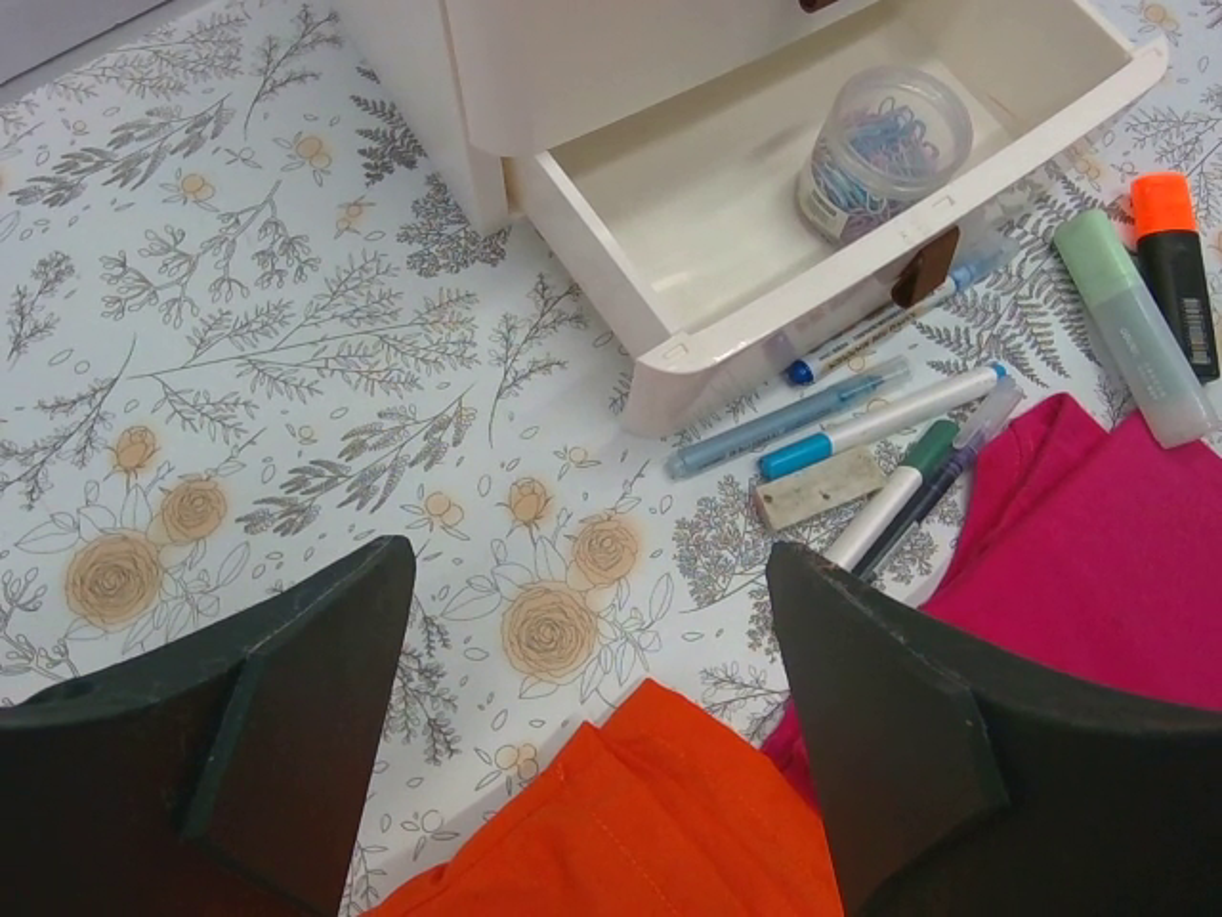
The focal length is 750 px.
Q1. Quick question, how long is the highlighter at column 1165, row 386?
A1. about 11.6 cm

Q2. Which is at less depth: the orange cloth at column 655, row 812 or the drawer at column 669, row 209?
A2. the orange cloth

